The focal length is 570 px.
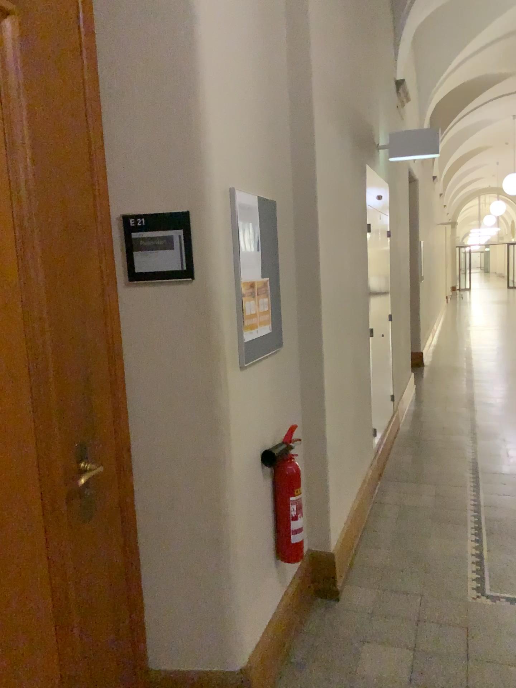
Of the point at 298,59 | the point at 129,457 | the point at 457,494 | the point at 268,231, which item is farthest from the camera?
the point at 457,494

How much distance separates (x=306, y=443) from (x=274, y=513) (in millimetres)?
460

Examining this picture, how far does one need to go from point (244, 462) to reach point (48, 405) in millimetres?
805

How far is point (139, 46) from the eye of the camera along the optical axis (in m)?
1.70

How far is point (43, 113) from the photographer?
58.7 inches

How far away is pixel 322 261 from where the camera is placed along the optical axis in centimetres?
270

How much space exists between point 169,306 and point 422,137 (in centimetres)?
321

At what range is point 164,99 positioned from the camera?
171 cm

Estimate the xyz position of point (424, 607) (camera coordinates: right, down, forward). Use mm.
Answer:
(748, 1208, 2541)

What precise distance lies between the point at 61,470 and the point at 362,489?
2307 millimetres

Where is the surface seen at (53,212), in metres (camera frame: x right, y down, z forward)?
(-0.54, -0.33, 1.52)

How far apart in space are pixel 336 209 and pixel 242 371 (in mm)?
1313

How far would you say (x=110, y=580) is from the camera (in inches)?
69.4

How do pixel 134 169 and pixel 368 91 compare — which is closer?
pixel 134 169

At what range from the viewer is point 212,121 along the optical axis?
1.78 metres

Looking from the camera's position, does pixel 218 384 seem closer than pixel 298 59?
Yes

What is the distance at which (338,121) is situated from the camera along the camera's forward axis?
312cm

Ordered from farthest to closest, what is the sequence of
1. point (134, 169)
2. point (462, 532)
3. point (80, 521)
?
point (462, 532) → point (134, 169) → point (80, 521)

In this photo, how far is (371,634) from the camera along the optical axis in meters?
2.39

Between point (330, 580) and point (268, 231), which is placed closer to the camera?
point (268, 231)

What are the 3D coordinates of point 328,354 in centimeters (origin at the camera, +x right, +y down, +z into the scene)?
(35, 9, 285)

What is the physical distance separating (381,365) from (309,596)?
2.34 m

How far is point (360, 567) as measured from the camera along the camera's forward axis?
9.57ft
